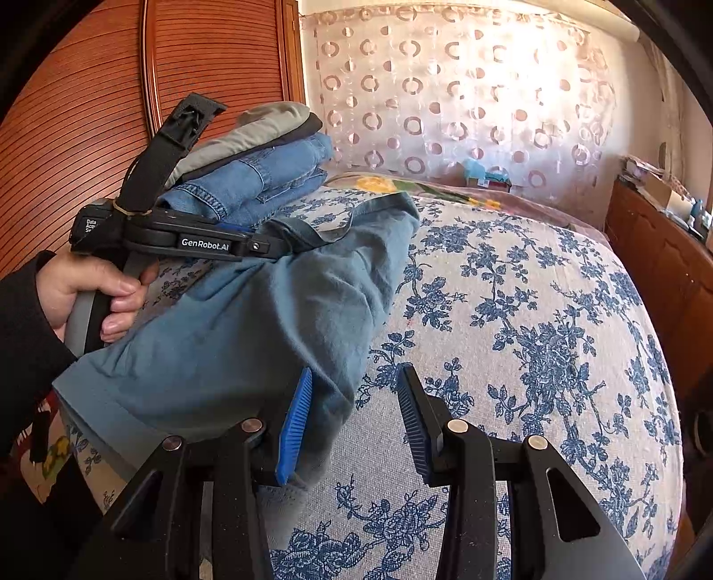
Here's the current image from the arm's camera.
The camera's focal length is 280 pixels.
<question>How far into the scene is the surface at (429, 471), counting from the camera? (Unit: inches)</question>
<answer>Looks like 2.6 in.</answer>
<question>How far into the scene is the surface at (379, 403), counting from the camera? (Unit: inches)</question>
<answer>Looks like 5.8 in.</answer>
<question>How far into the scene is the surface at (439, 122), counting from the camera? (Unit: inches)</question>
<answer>Looks like 58.4 in.</answer>
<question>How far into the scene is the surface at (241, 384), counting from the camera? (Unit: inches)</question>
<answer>Looks like 5.8 in.</answer>
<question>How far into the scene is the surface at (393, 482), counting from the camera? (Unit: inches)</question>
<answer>Looks like 4.4 in.</answer>
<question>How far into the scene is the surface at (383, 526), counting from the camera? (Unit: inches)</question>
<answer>Looks like 3.8 in.</answer>
